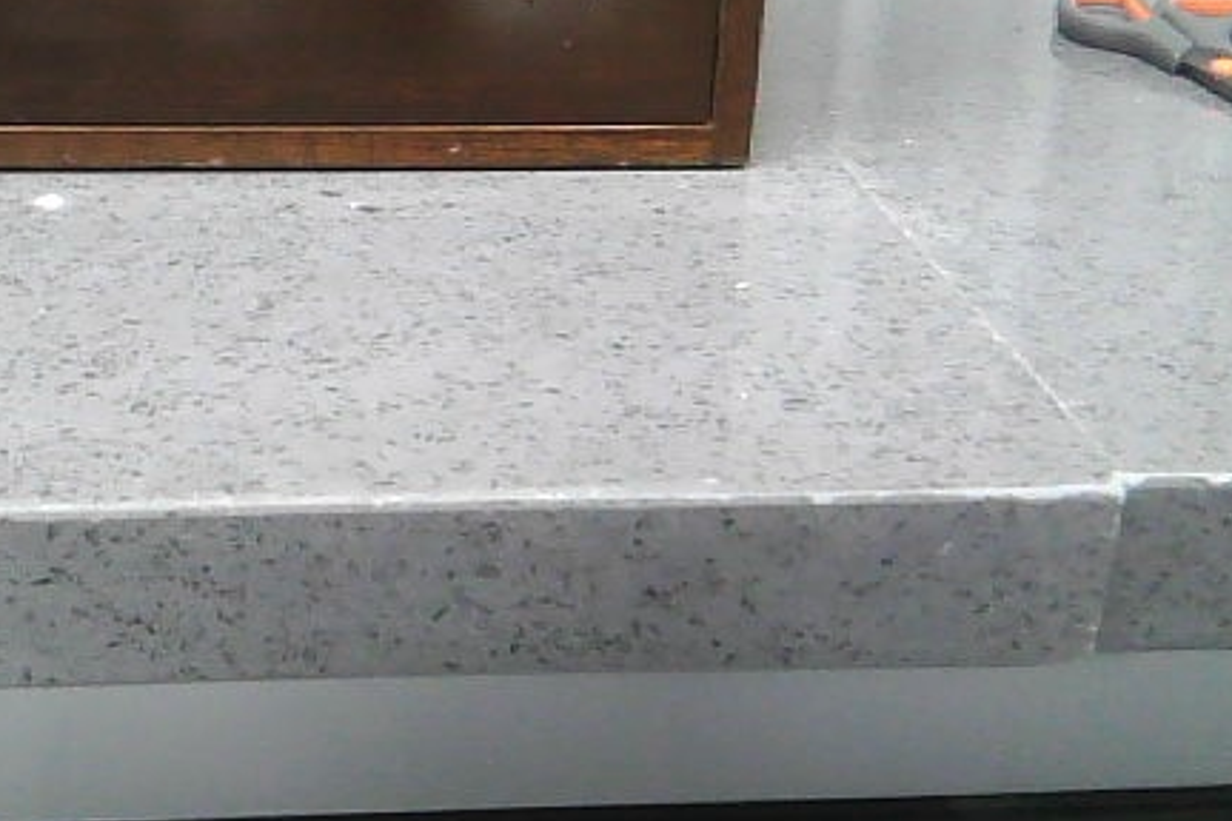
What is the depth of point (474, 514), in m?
0.259
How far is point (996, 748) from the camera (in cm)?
30.7
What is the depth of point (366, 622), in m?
0.266
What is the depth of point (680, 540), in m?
0.261
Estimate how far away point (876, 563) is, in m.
0.264
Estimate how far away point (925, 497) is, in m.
0.261
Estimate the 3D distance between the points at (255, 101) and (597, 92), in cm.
10.1
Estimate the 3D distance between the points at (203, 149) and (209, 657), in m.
0.189
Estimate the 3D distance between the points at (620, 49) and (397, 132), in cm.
6.9
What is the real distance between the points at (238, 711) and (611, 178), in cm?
19.8
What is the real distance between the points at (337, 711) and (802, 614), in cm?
9.9
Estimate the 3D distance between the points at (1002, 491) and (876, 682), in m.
0.061
